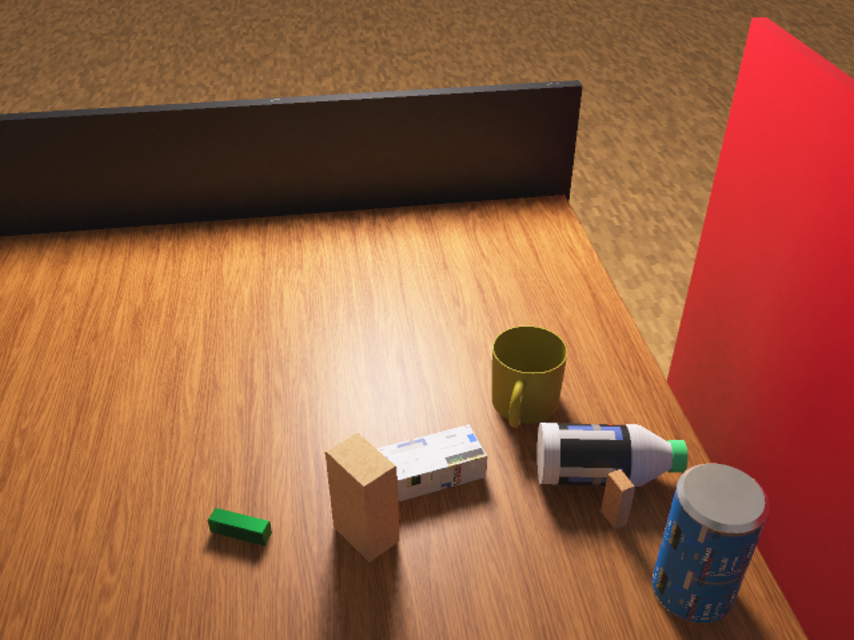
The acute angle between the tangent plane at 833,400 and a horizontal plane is 90 deg.
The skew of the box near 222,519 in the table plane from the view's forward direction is 73 deg.
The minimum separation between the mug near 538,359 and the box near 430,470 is 4 cm.
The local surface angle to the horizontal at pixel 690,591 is 90 deg.
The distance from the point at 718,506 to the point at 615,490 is 12 cm.
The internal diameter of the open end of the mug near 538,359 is 7 cm.
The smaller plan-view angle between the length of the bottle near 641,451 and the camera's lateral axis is 2 deg.
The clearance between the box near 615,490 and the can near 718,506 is 5 cm.
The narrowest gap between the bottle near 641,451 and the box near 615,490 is 1 cm.
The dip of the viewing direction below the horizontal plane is 38 deg.
